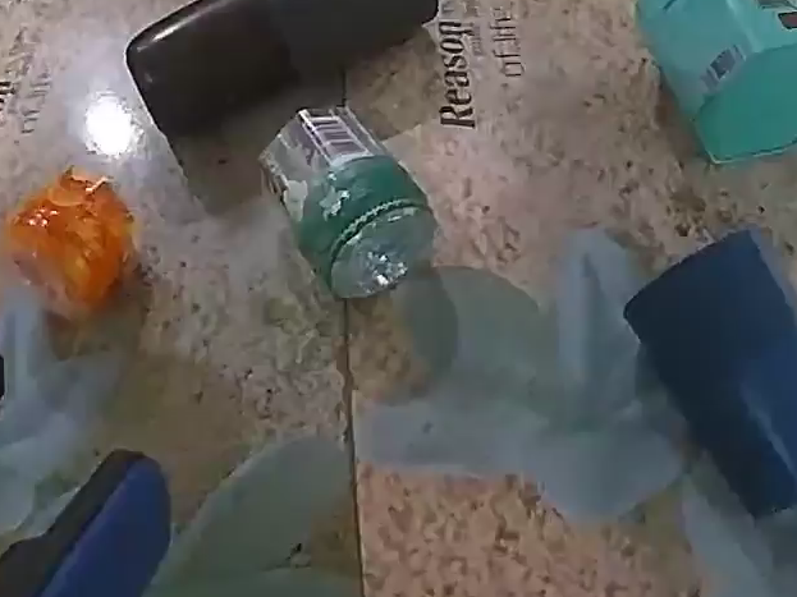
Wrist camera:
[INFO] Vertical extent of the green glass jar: 65 millimetres
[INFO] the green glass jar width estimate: 57 millimetres
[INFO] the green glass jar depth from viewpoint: 340 millimetres
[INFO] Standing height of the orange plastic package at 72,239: 64 millimetres
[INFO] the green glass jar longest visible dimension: 95 millimetres
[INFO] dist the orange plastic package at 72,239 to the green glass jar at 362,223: 146 millimetres
